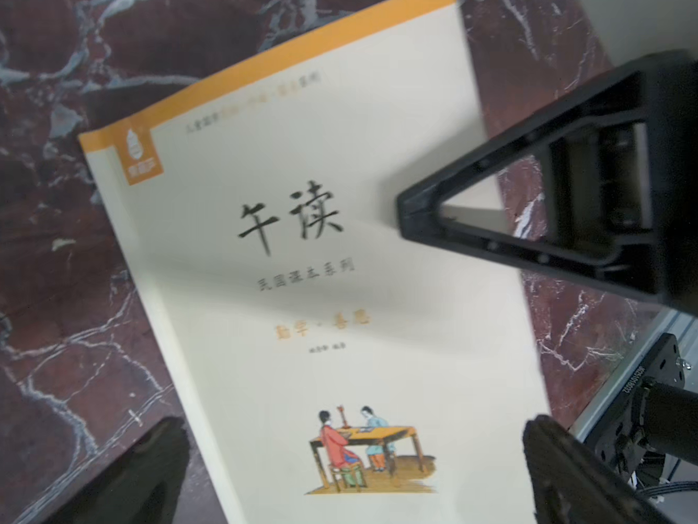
The lateral correction needed for the cover seen at (315,298) is to the left.
